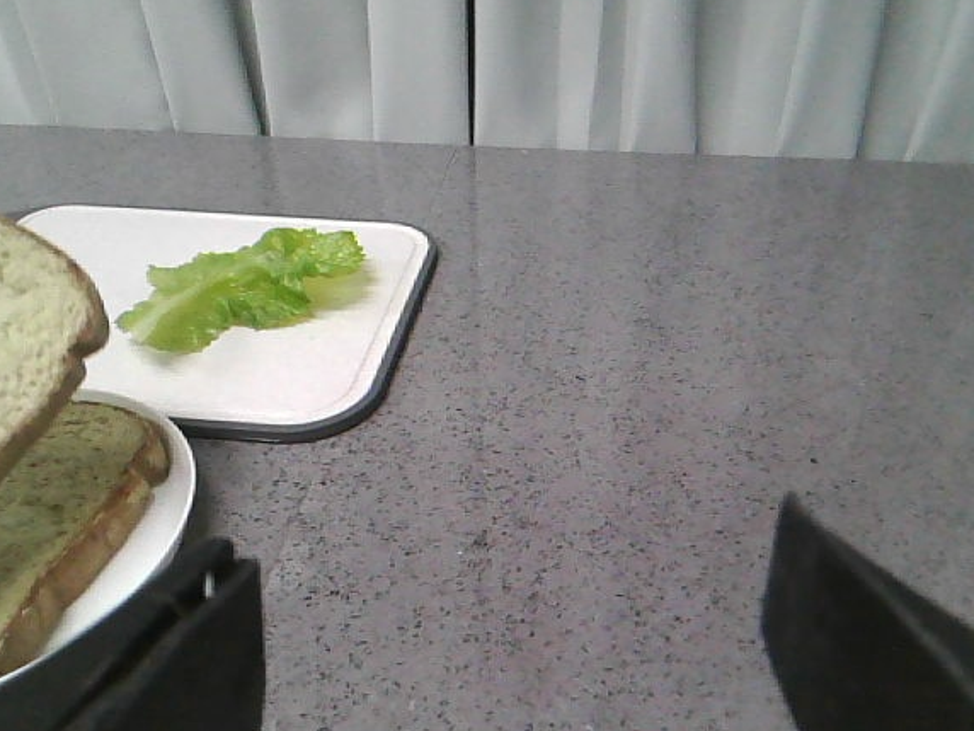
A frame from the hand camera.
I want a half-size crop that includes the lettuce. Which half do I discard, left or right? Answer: right
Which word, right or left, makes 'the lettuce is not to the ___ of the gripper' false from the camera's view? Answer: left
